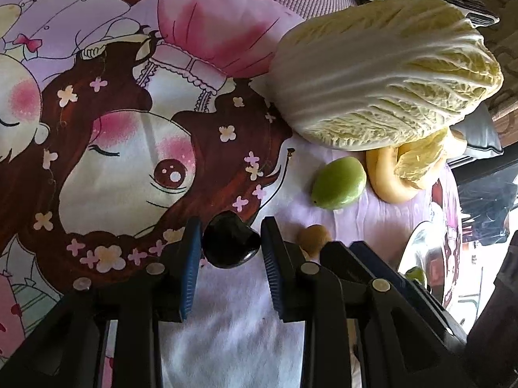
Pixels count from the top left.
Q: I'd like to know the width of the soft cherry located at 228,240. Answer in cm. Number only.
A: 2.8
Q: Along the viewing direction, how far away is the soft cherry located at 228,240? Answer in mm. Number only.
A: 113
